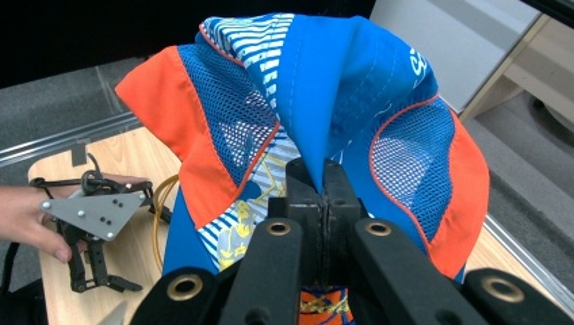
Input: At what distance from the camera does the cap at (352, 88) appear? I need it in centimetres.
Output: 12.6 centimetres.
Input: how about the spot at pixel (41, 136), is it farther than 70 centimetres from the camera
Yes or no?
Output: Yes.
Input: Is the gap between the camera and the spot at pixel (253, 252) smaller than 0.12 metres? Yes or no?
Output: Yes.
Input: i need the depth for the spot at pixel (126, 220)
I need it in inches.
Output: 12.4 inches.
